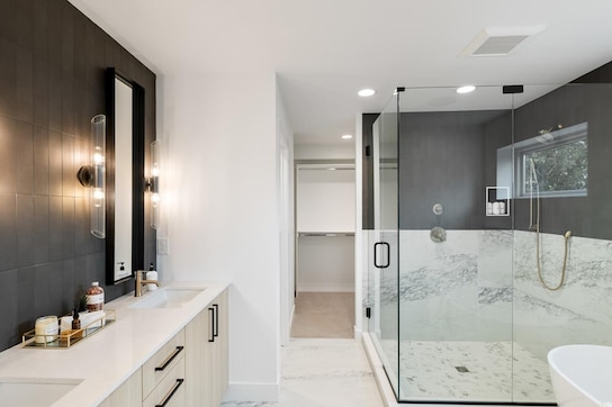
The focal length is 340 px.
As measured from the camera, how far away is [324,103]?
347 cm

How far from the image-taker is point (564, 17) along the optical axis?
75.8 inches

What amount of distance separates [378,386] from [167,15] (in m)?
2.98

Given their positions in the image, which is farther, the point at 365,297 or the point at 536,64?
the point at 365,297

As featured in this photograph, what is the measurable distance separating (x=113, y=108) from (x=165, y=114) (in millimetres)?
611

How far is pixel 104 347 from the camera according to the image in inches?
52.9

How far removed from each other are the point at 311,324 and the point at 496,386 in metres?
2.26

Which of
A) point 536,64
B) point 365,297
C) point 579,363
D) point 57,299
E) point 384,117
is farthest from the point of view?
point 365,297

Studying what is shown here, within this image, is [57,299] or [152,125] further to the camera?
[152,125]

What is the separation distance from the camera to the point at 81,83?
1863mm

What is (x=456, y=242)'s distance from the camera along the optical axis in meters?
3.06

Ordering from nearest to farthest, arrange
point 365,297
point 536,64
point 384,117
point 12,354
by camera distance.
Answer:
point 12,354, point 536,64, point 384,117, point 365,297

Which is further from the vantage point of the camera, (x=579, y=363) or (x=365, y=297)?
(x=365, y=297)

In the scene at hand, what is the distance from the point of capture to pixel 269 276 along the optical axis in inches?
103

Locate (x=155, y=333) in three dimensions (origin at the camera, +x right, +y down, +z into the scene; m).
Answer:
(-0.66, 0.57, 1.50)

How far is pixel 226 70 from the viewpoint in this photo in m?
2.62

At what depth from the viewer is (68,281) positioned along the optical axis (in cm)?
171

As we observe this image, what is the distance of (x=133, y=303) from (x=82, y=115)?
112 centimetres

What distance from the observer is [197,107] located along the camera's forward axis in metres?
2.68

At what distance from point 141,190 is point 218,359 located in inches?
50.6

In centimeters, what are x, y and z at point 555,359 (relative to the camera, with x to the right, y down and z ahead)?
(151, 94, 208)

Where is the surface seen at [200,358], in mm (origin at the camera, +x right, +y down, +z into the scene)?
(-600, 883, 1933)

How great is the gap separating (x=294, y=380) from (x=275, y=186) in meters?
1.67
